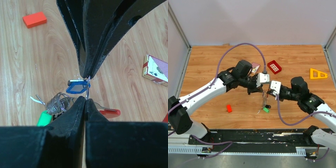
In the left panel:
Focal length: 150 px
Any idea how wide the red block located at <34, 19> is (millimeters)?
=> About 30 mm.
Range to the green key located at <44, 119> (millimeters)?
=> About 294 mm.
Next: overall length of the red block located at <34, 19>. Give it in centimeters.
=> About 5.2 cm.
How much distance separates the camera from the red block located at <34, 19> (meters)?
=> About 0.354 m.
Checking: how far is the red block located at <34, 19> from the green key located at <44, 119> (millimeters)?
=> About 235 mm.
